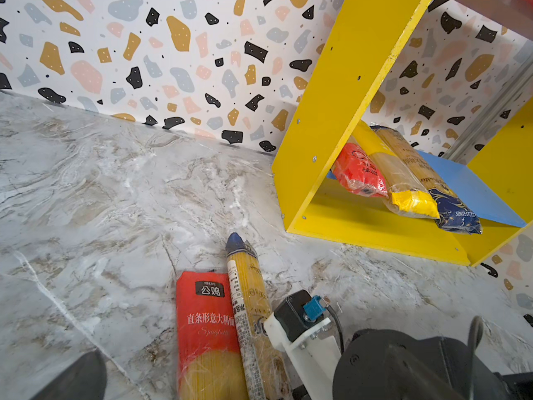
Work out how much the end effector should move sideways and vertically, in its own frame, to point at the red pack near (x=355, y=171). right: 16.3 centimetres, then down: 4.6 centimetres
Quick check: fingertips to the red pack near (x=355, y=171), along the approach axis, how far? approximately 32.2 centimetres
